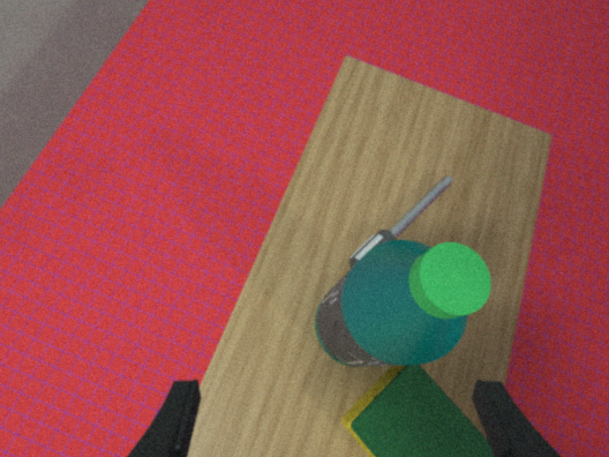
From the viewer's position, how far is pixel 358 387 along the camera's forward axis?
337 millimetres

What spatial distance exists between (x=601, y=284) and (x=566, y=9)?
32.1 centimetres

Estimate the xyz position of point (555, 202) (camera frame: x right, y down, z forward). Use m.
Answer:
(0.236, -0.025, 0.409)

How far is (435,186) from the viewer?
38.3cm

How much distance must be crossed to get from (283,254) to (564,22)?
42.2 cm

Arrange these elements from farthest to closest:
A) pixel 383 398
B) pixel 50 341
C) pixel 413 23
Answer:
pixel 413 23, pixel 50 341, pixel 383 398

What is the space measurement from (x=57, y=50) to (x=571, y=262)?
716 millimetres

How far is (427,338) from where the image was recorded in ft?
0.67

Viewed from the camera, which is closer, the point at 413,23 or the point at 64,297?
the point at 64,297

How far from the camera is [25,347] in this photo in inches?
12.54

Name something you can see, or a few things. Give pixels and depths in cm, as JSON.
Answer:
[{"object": "sponge", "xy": [421, 434], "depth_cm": 29.4}, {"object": "bottle", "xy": [397, 304], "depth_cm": 20.0}, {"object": "screwdriver", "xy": [403, 220], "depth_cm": 36.7}]

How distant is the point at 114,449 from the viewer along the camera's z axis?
1.003ft

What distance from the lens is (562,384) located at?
356 millimetres

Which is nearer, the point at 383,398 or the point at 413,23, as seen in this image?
the point at 383,398

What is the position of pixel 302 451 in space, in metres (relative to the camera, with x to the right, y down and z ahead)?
(-0.001, 0.161, 0.319)

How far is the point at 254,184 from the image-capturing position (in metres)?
0.38

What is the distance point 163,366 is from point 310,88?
281 millimetres

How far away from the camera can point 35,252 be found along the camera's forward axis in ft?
1.11
